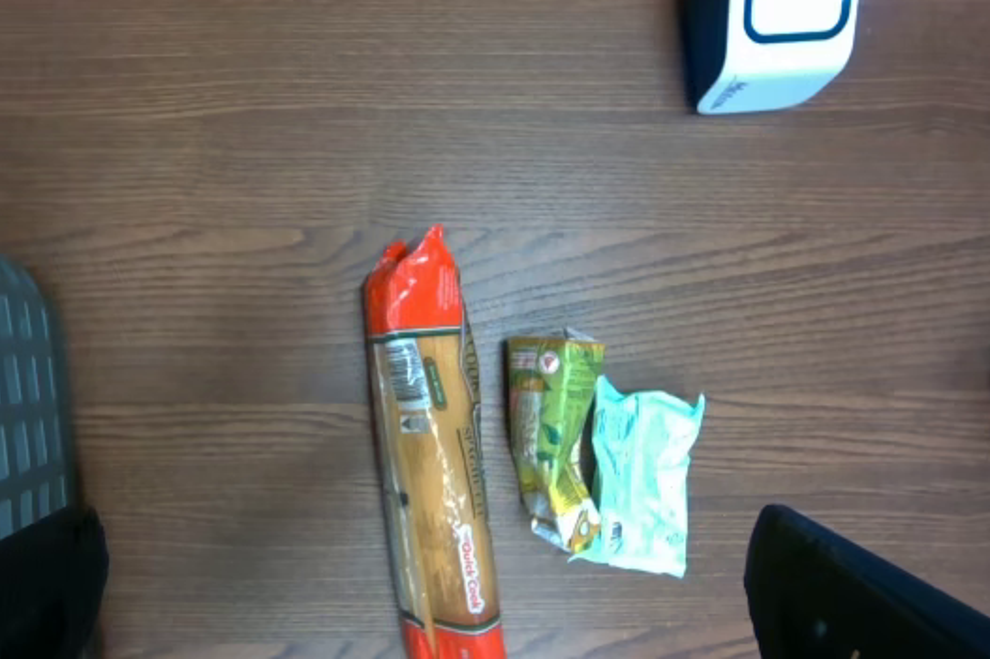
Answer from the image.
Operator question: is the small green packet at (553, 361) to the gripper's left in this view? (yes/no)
no
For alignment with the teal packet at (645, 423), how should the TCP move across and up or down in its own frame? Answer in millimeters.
152 mm to the right, 168 mm down
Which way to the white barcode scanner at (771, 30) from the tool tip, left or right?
right
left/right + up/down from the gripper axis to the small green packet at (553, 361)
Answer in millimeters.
83 mm to the right, 116 mm down
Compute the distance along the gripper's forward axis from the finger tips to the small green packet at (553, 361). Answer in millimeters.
260 mm
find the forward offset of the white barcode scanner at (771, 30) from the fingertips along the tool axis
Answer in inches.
14.5 in
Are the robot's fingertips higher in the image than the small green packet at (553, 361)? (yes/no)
no
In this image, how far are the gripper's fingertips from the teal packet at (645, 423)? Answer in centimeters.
35.1 cm
